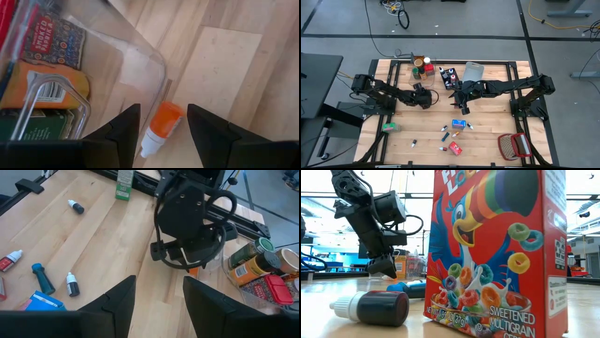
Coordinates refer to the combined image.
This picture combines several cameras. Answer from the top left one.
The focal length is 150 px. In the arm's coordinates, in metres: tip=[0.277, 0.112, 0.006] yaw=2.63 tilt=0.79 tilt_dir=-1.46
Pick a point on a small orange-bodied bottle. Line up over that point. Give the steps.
Small orange-bodied bottle: at (160, 126)
Going straight down, the gripper lands at: (168, 112)
Error right in the image ≈ -0.007 m
Error up in the image ≈ -0.011 m
Image right, in the arm's axes = (cos(yaw), sin(yaw)) = (cos(2.63), sin(2.63)) = (-0.872, 0.490)
Image up, in the arm's axes = (-sin(yaw), cos(yaw)) = (-0.490, -0.872)
Move = error right × image right + error up × image up = -0.007 × (-0.872, 0.490) + (-0.011) × (-0.490, -0.872) = (0.011, 0.006) m
Target = tip + move = (0.277, 0.112) + (0.011, 0.006) = (0.288, 0.118) m
Distance to move = √(0.011² + 0.006²) = 0.013 m
Lined up already (within 0.02 m)? 0.013 < 0.02, so yes
